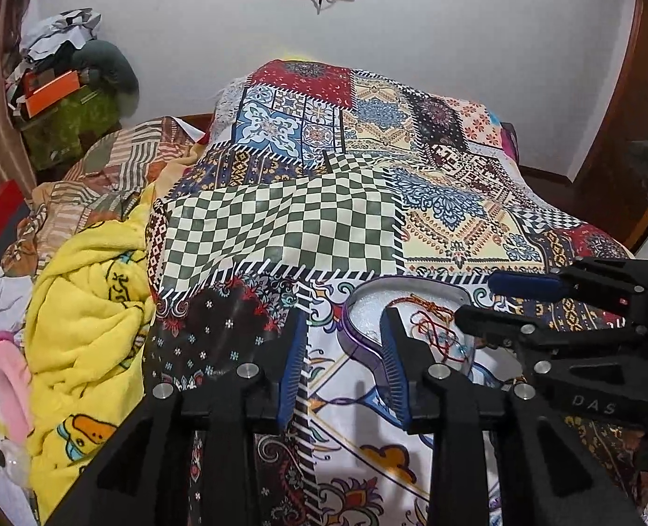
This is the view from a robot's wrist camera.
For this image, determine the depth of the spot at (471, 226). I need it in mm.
270 mm.

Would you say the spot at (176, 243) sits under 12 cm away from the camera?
Nope.

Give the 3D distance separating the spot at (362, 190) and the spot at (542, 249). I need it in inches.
9 in.

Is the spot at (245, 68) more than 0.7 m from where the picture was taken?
Yep.

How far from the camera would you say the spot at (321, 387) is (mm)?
181 mm.

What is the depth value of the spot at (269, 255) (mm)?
222 mm.

